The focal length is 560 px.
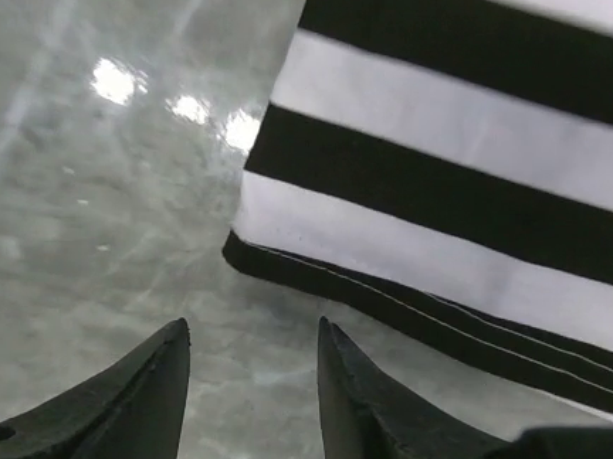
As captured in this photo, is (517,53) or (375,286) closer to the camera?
(517,53)

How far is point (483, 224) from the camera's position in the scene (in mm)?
156

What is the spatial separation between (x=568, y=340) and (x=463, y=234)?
4.5 centimetres

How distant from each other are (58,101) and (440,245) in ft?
0.39

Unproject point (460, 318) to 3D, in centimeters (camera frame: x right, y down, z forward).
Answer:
(4.5, 2.6, 16.7)

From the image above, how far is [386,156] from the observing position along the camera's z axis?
15.4 cm

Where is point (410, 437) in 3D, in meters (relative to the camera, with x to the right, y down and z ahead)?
(0.014, 0.028, 0.074)

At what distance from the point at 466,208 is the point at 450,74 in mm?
36

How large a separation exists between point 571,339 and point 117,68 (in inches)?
5.95

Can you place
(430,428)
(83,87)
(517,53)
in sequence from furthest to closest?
(83,87) > (517,53) > (430,428)

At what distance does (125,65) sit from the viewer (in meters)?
0.16

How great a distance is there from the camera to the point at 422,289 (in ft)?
0.54

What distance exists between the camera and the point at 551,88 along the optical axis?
14.1 cm

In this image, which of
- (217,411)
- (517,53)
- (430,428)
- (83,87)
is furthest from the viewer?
(217,411)

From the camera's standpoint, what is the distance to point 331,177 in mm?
158

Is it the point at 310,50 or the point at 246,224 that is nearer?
the point at 310,50

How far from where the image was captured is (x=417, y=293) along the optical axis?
16.6 centimetres

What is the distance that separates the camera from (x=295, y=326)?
0.582ft

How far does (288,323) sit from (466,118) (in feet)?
0.26

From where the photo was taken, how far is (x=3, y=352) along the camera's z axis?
0.663ft

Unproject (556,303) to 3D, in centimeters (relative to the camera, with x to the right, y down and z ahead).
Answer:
(7.1, 2.1, 16.1)

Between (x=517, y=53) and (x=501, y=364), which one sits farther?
(x=501, y=364)

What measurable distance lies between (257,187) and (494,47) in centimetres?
7.1
